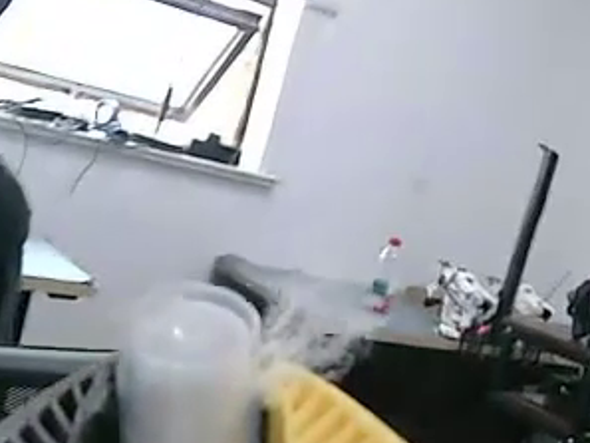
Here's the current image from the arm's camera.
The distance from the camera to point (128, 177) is 227.6 centimeters.
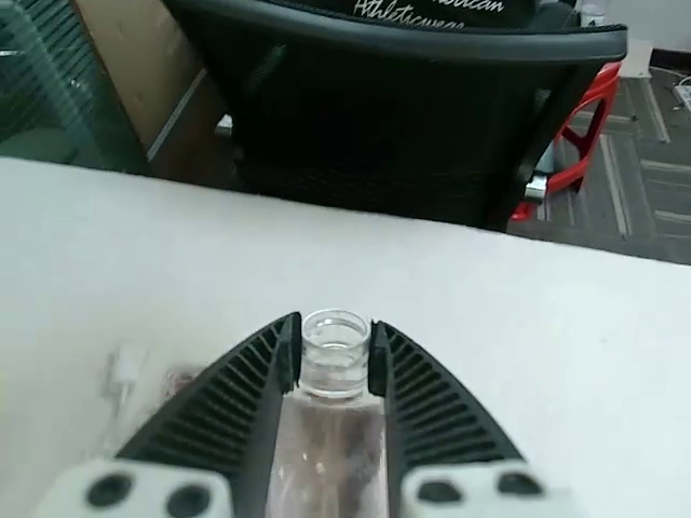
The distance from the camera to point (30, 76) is 104.1 centimeters.
